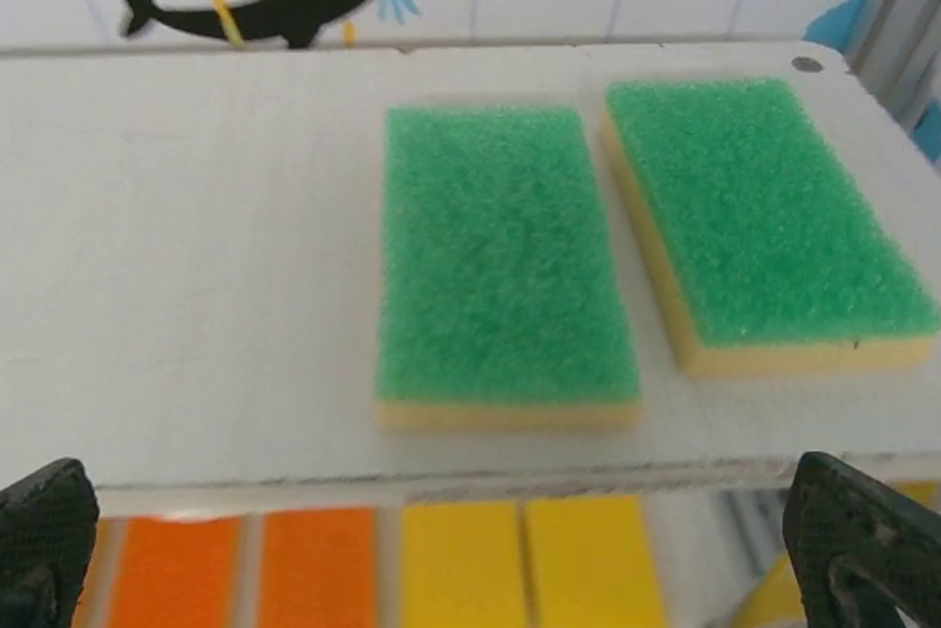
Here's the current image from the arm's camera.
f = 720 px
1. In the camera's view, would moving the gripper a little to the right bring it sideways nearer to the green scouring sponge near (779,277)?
yes
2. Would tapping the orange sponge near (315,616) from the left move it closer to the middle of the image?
yes
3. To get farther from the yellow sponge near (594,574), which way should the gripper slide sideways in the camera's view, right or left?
left
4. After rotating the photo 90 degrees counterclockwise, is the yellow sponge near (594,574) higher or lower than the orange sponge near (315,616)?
higher
